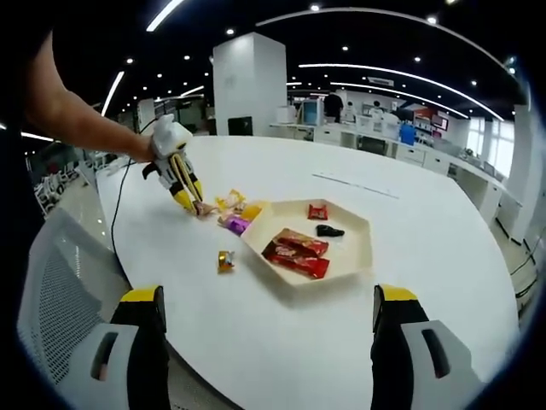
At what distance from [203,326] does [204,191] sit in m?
0.390

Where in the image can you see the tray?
(358, 265)

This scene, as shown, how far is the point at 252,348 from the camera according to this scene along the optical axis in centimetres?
15.0

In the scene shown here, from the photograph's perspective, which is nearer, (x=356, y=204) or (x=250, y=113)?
(x=356, y=204)

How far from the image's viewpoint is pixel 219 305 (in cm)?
20.0

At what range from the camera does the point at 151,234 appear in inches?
12.70

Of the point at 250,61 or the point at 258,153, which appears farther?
the point at 250,61

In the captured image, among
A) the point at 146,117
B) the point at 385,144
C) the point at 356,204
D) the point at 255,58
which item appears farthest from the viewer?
the point at 146,117

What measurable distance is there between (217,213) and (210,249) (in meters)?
0.119

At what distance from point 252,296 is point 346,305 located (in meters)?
0.124

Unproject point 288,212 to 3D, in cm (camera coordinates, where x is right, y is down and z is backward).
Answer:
(3.9, 0.8, -36.4)

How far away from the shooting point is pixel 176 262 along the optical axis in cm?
26.1

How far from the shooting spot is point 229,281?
23.5 centimetres

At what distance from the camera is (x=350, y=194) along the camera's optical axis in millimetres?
460

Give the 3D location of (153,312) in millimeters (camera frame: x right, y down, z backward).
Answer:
(-57, 51, -64)

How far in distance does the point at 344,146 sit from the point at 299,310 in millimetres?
2595

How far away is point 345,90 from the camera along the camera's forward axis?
492.0cm

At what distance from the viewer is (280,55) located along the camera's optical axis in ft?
8.464
